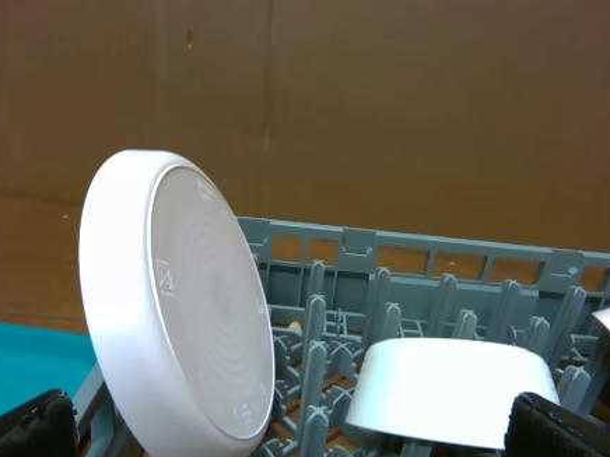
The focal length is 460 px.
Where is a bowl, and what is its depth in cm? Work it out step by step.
Position in the image: (448, 396)
Edges: (447, 443), (463, 339)
Apparent size = √((463 - 447)² + (443 - 339)²) = 105 px
Actual size ≈ 5.1 cm
Depth = focal length · actual size / apparent size = 460 · 5.1 / 105 = 22.3 cm
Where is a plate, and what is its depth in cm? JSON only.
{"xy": [183, 329], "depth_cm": 19.7}
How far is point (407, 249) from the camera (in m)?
0.444
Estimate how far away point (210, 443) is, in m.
0.198
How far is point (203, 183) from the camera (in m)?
0.275
